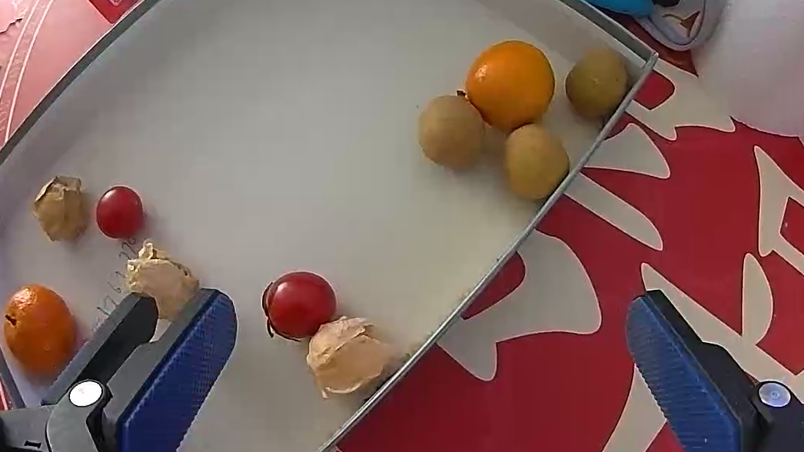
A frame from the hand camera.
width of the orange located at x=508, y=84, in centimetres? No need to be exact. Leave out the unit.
3
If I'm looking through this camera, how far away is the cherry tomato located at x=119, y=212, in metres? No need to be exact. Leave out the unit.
0.17
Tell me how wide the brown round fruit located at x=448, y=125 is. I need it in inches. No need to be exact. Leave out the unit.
1
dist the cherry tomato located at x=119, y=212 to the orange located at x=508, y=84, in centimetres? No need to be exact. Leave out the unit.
17
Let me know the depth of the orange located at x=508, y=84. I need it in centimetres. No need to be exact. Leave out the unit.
17
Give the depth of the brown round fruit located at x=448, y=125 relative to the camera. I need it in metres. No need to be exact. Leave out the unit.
0.17
